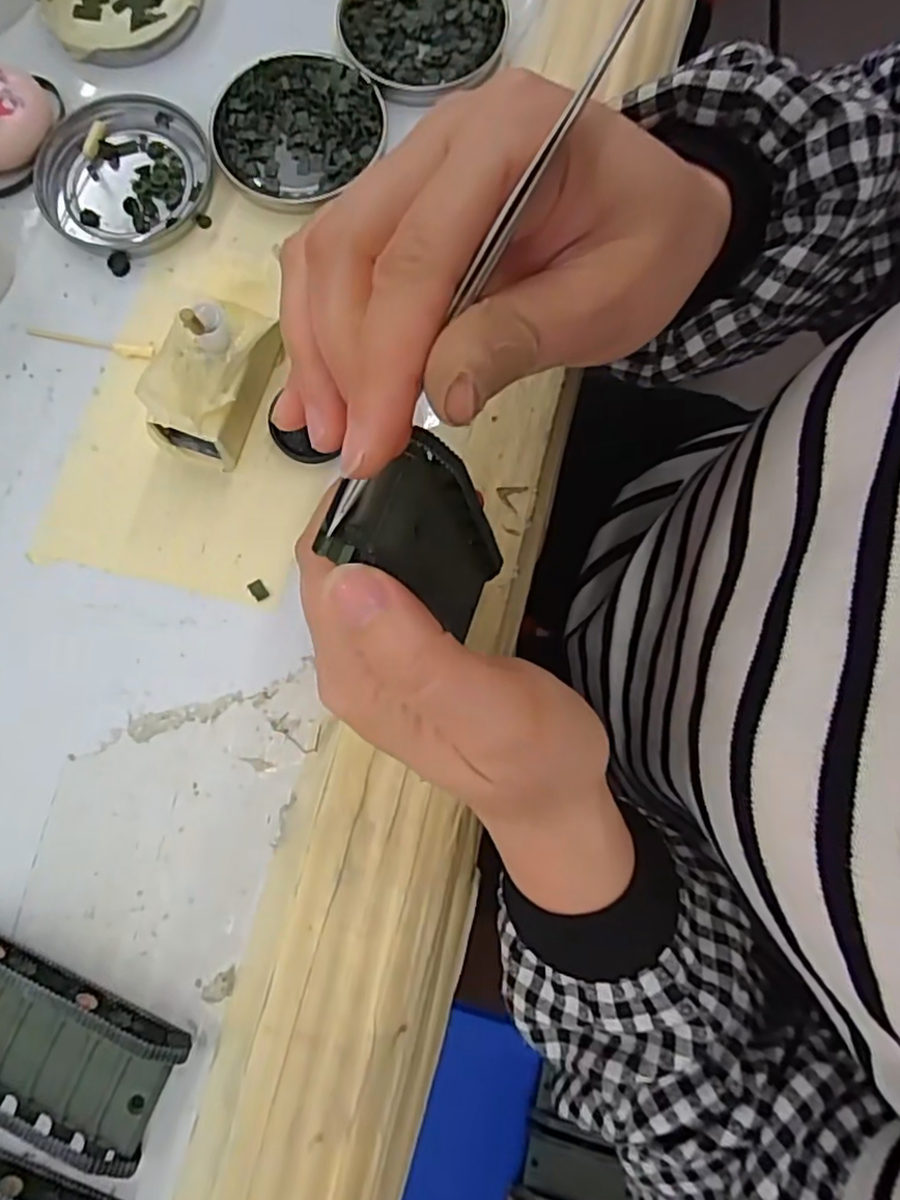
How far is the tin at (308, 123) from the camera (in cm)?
30.3
